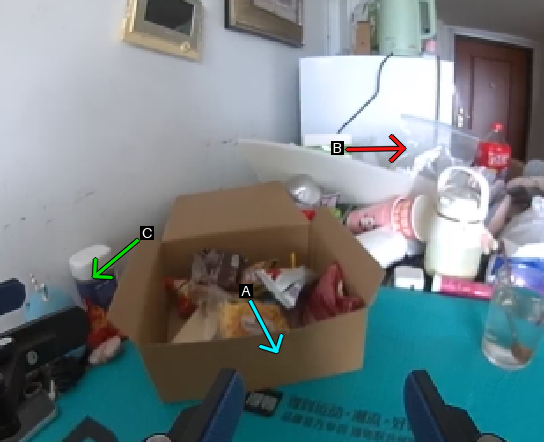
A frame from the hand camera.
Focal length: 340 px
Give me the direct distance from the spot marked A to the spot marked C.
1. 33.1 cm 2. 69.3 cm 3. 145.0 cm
1
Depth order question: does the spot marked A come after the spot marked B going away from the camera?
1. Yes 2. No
2
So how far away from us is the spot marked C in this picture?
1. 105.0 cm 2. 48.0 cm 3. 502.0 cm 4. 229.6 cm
2
